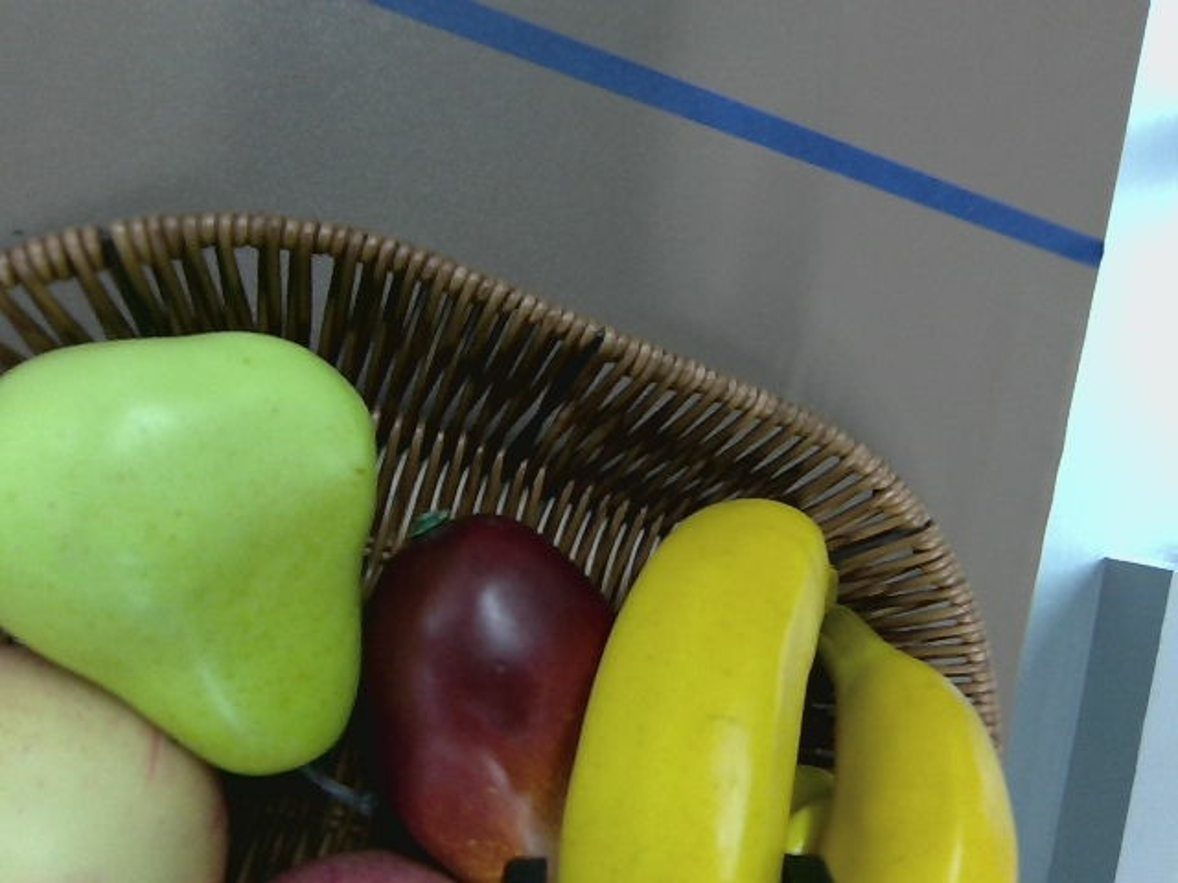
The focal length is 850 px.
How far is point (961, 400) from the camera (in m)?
0.284
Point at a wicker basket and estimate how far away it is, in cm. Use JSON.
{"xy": [521, 409], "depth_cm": 21.3}
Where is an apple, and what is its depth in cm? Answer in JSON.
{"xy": [103, 801], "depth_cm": 14.5}
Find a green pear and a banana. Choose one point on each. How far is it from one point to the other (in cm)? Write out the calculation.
Green pear: at (190, 477), depth ~ 14.4 cm
Banana: at (685, 758), depth ~ 14.8 cm
Offset in the image plane ~ 9.8 cm
Depth offset = 14.8 - 14.4 = 0.4 cm
Straight-line distance = sqrt(offset in the image plane**2 + depth offset**2) = sqrt(9.8**2 + 0.4**2) = 9.8 cm
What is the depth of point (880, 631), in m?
0.242
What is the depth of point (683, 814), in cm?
14.3
